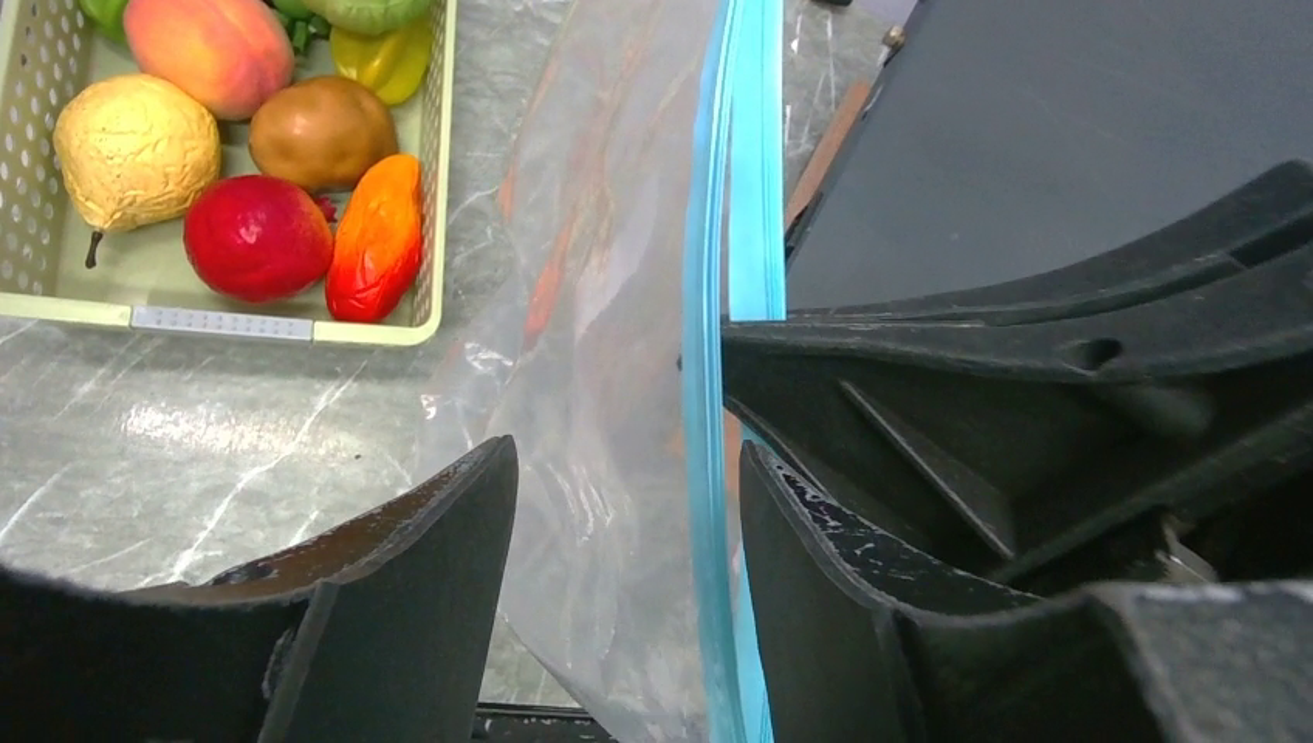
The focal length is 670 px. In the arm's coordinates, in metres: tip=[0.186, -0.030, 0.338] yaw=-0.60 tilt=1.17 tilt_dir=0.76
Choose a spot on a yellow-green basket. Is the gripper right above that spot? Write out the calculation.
Yellow-green basket: at (147, 256)
Where the gripper would land: (423, 505)
Error right in the image ≈ -0.171 m
Error up in the image ≈ 0.141 m
Image right, in the arm's axes = (cos(yaw), sin(yaw)) = (cos(-0.60), sin(-0.60)) = (0.825, -0.565)
Image up, in the arm's axes = (-sin(yaw), cos(yaw)) = (0.565, 0.825)
Move = error right × image right + error up × image up = -0.171 × (0.825, -0.565) + 0.141 × (0.565, 0.825) = (-0.061, 0.213) m
New position = tip + move = (0.186, -0.030) + (-0.061, 0.213) = (0.125, 0.183) m
Length of the move = √((-0.061)² + 0.213²) = 0.222 m
Lined up (within 0.02 m)? 0.222 ≥ 0.02, so no
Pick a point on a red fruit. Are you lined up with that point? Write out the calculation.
Red fruit: at (257, 236)
Where the gripper would land: (423, 505)
Error right in the image ≈ -0.108 m
Error up in the image ≈ 0.139 m
Image right, in the arm's axes = (cos(yaw), sin(yaw)) = (cos(-0.60), sin(-0.60)) = (0.825, -0.565)
Image up, in the arm's axes = (-sin(yaw), cos(yaw)) = (0.565, 0.825)
Move = error right × image right + error up × image up = -0.108 × (0.825, -0.565) + 0.139 × (0.565, 0.825) = (-0.011, 0.176) m
New position = tip + move = (0.186, -0.030) + (-0.011, 0.176) = (0.175, 0.146) m
Length of the move = √((-0.011)² + 0.176²) = 0.176 m
Lined up (within 0.02 m)? 0.176 ≥ 0.02, so no
